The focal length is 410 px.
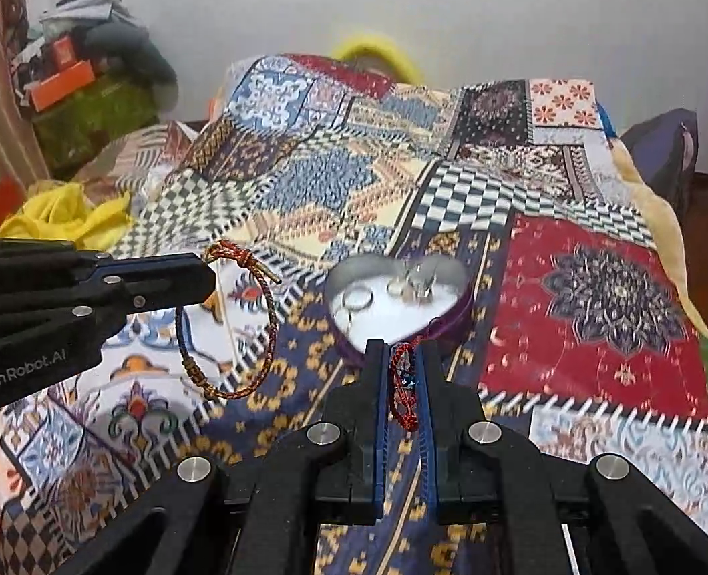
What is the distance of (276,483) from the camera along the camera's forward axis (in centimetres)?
6.9

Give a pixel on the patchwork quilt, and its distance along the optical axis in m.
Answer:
(594, 291), 0.258 m

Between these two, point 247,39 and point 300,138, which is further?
point 247,39

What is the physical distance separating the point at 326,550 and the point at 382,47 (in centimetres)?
146.5

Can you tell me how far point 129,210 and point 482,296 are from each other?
0.682 m

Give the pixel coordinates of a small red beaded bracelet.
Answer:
(402, 391)

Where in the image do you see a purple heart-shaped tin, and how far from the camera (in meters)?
(401, 294), 0.279 meters

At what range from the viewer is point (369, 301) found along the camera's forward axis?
11.08 inches

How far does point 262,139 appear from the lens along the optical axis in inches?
24.60

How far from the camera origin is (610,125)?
1.928 feet

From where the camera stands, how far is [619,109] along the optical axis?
3.890ft

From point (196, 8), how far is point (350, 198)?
151.5cm

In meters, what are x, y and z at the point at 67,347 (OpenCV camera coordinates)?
(-0.081, 0.019, 0.095)

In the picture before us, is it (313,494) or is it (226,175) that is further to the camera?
(226,175)

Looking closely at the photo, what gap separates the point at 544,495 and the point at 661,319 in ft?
0.820

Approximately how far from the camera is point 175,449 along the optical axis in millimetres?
217

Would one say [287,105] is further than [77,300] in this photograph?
Yes

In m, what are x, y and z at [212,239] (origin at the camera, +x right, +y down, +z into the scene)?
(-0.139, -0.045, 0.384)

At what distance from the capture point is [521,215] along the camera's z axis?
0.361 meters

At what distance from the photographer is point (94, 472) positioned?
0.188 m
